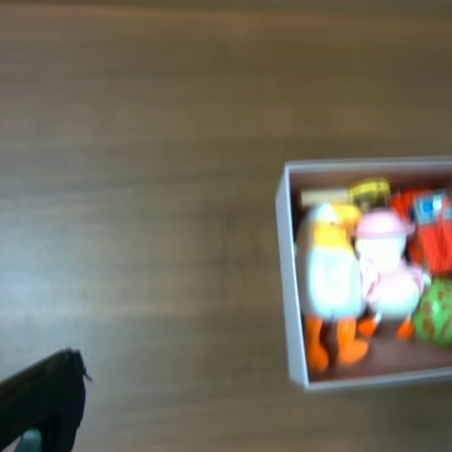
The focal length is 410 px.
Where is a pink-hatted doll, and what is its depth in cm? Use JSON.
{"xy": [396, 281], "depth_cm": 37.5}
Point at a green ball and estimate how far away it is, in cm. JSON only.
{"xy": [446, 313], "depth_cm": 37.7}
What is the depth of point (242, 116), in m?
0.481
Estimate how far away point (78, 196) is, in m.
0.432
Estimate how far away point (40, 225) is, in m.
0.419
